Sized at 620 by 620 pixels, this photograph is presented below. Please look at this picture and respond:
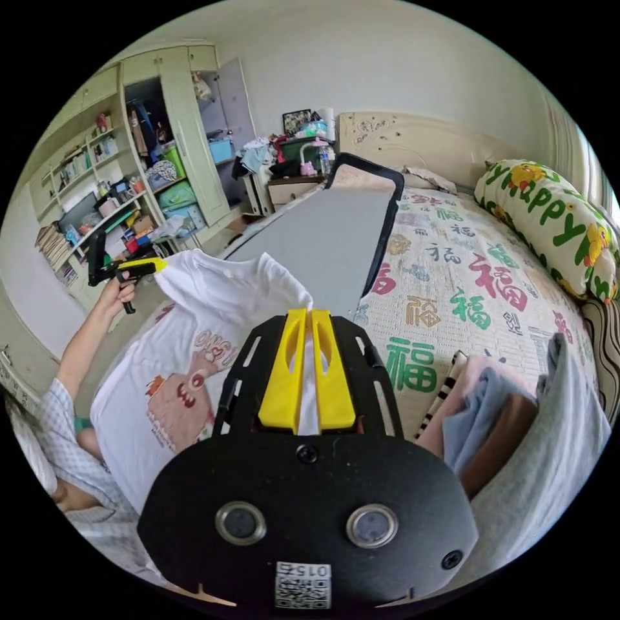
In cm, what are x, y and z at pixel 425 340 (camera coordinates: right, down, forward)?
(22.1, 4.8, 31.1)

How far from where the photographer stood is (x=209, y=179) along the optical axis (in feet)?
5.623

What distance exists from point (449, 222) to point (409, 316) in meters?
0.670

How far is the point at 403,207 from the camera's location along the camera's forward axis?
0.781 metres

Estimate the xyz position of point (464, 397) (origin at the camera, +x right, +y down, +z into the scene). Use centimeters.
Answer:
(19.6, 10.4, 17.0)

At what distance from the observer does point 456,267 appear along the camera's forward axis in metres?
0.427

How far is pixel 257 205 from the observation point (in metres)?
1.848

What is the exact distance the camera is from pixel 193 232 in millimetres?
1944

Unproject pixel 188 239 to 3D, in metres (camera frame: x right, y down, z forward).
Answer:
(-1.568, -0.970, 1.882)

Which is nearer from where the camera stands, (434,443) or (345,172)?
(434,443)

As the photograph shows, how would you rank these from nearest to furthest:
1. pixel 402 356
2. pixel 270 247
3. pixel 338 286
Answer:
pixel 402 356 → pixel 338 286 → pixel 270 247

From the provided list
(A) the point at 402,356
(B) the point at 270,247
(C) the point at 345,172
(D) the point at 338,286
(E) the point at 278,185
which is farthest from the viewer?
(E) the point at 278,185

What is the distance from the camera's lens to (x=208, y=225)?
2.009 metres

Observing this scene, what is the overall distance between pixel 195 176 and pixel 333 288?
7.959 feet

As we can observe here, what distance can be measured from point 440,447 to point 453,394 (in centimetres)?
7.3

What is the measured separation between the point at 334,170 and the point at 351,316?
128.2cm

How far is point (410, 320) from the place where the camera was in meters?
0.347

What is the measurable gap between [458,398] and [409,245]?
1.656ft

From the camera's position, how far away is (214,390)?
28.1 cm

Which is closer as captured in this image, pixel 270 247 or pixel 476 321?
pixel 476 321

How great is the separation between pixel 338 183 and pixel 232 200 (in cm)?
208.2

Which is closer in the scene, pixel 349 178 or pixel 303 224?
pixel 303 224

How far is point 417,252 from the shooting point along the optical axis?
49.5cm
